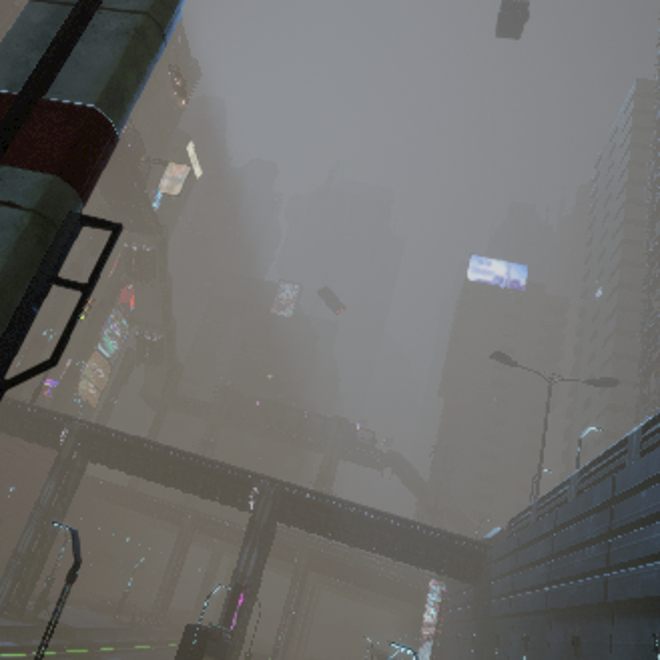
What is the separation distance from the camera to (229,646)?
31.6 m

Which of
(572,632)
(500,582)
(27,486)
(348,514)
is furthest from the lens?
(27,486)

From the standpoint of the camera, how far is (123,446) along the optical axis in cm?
4092

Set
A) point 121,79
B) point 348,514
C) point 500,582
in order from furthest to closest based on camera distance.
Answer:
1. point 348,514
2. point 500,582
3. point 121,79

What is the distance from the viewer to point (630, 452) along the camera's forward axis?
20483 millimetres

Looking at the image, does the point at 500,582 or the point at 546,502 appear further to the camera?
the point at 500,582

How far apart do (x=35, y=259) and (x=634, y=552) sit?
641 inches

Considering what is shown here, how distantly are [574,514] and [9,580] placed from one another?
3264 centimetres

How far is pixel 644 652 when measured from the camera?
1625 centimetres

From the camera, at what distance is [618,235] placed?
270 feet

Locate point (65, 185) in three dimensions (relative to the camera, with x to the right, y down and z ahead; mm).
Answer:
(-3225, -1761, 7326)

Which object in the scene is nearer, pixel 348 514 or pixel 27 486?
pixel 348 514

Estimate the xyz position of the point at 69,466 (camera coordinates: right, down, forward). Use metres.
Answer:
(-17.25, 8.79, 41.04)

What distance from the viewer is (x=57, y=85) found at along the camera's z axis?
7846mm

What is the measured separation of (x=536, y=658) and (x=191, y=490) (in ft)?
73.9

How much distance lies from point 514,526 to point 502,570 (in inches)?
132

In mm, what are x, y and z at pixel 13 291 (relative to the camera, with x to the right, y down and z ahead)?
(-3568, -440, 6801)

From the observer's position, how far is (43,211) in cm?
710

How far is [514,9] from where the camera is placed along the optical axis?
152 ft

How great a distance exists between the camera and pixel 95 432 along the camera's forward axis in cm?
4113

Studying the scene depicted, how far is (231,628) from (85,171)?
105ft

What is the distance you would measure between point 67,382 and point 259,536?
1680 inches
